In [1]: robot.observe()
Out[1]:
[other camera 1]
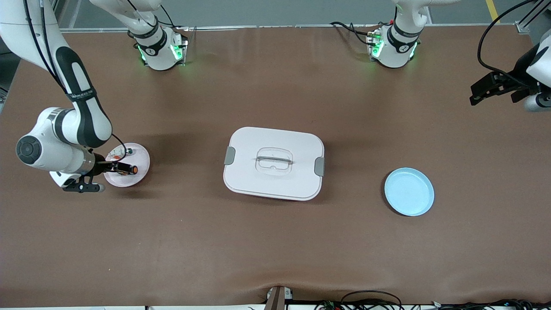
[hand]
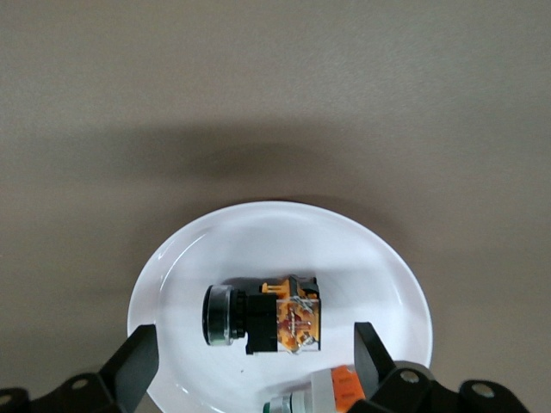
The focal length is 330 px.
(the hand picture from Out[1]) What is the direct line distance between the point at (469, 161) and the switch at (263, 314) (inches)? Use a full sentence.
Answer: The direct distance between the point at (469, 161) and the switch at (263, 314) works out to 5.6 inches.
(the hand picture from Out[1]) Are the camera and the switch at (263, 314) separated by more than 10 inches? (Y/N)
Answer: N
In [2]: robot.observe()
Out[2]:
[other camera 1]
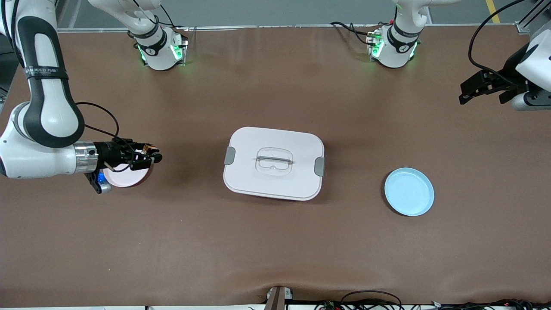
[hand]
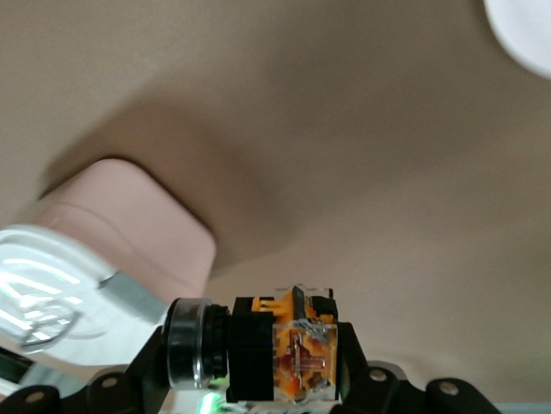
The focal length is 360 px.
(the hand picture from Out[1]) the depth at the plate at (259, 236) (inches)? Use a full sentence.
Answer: The plate at (259, 236) sits 7.8 inches from the camera.
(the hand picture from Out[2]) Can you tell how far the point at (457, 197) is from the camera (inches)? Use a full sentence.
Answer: The point at (457, 197) is at a depth of 14.0 inches.
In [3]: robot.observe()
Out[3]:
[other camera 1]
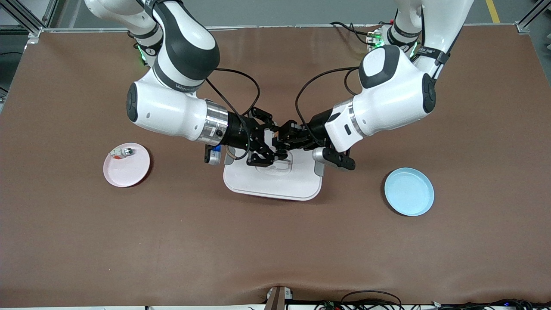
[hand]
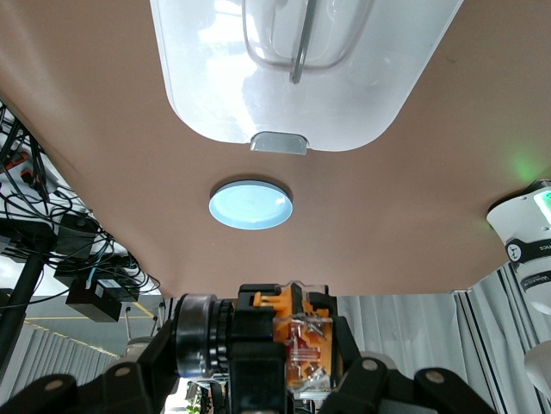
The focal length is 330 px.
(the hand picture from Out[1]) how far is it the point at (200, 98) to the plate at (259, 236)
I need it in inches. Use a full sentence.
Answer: The actual distance between the point at (200, 98) and the plate at (259, 236) is close to 3.4 inches.
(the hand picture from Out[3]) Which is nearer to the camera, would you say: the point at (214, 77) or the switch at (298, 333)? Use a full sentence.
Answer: Of the point at (214, 77) and the switch at (298, 333), the shallower in depth is the switch at (298, 333).
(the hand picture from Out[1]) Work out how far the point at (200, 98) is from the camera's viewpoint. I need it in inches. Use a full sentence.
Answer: From the lens, the point at (200, 98) is about 7.2 inches away.
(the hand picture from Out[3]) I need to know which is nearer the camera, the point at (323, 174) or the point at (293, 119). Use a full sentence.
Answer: Comparing how far the point at (323, 174) and the point at (293, 119) are from the camera, the nearer is the point at (293, 119).
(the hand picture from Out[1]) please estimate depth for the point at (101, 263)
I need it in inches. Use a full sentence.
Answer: The point at (101, 263) sits 8.4 inches from the camera.
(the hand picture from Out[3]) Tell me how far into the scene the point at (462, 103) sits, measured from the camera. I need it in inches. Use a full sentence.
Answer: The camera is separated from the point at (462, 103) by 20.5 inches.
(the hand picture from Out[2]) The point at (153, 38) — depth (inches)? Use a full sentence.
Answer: The camera is separated from the point at (153, 38) by 12.2 inches.
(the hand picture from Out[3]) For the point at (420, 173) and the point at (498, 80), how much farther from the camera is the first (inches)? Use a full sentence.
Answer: With the point at (498, 80) set to zero depth, the point at (420, 173) sits at 7.0 inches.
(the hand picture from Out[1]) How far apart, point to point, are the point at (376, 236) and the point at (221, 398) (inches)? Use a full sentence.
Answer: The 3D distance between the point at (376, 236) and the point at (221, 398) comes to 6.3 inches.
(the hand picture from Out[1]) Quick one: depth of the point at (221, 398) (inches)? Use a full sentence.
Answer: From the lens, the point at (221, 398) is about 9.1 inches away.
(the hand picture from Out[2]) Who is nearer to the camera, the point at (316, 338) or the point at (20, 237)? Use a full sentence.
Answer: Of the point at (316, 338) and the point at (20, 237), the lower depth value goes to the point at (316, 338).
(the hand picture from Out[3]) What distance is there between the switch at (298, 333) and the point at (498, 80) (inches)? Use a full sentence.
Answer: Going straight from the switch at (298, 333) to the point at (498, 80) covers 21.0 inches.
